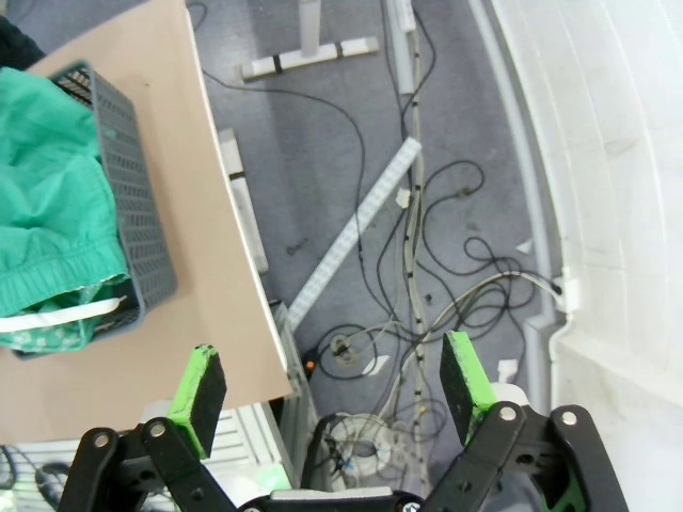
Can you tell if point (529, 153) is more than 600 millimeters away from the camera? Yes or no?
yes
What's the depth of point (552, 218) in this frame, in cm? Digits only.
134.2
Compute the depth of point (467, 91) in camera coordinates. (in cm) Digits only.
133.0
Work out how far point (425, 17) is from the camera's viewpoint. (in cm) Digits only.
128.8
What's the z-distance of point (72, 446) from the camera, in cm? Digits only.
63.4
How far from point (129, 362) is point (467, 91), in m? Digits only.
1.406
